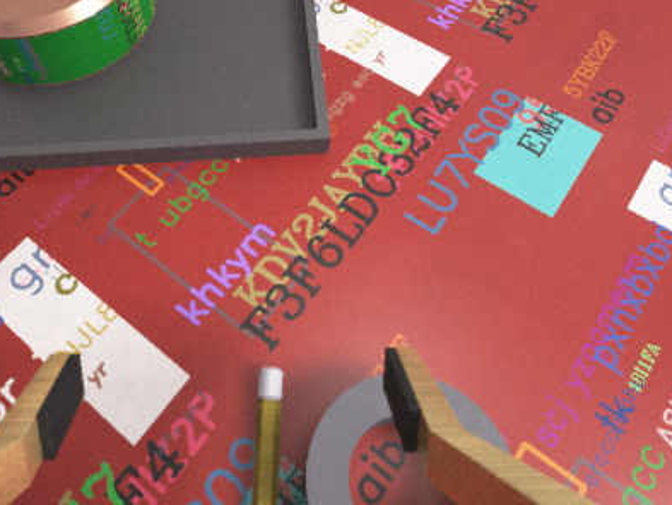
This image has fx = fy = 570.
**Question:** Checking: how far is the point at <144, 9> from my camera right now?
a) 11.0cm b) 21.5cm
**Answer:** b

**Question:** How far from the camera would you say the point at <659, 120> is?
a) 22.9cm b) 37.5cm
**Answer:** a

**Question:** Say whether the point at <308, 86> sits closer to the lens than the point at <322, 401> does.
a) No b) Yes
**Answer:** a

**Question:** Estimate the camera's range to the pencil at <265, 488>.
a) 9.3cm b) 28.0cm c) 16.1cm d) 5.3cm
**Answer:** c

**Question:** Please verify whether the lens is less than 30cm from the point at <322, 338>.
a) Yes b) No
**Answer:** a

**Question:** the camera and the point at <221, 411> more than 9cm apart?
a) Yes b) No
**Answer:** a

